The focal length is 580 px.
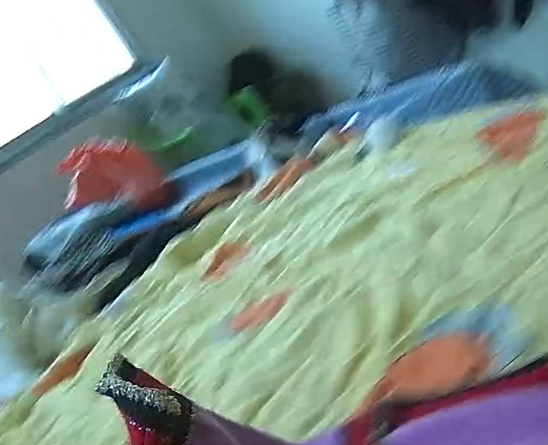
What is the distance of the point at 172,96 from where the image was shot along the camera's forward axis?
2735 millimetres

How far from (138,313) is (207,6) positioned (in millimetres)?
2845

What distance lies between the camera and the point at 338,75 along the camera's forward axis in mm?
3023

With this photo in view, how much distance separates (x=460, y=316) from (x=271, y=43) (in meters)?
2.933

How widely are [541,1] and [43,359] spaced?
183.3cm

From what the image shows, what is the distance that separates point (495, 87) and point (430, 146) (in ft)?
1.086

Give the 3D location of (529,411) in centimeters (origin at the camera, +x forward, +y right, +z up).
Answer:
(29.0, 14.6, -9.5)

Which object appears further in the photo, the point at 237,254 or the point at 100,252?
the point at 100,252

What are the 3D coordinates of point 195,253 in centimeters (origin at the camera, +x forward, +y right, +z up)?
(87.2, -11.7, -4.6)

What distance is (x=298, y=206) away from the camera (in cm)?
83.6

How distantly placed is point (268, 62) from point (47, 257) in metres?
2.088

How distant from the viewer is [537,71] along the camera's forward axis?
1749mm

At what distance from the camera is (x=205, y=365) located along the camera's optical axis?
0.548 meters

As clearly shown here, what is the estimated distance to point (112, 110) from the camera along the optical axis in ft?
8.924

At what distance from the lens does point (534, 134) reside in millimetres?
646

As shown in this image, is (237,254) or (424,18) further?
(424,18)

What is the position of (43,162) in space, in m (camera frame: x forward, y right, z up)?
(2.457, -1.007, 0.295)

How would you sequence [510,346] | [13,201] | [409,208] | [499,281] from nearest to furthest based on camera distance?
1. [510,346]
2. [499,281]
3. [409,208]
4. [13,201]

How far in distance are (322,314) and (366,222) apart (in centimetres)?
17.4

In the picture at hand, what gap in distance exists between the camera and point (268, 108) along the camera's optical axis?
9.530 feet

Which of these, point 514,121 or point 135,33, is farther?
point 135,33

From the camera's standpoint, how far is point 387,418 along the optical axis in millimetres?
356

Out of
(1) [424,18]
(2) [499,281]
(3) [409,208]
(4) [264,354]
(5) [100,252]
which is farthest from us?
(1) [424,18]
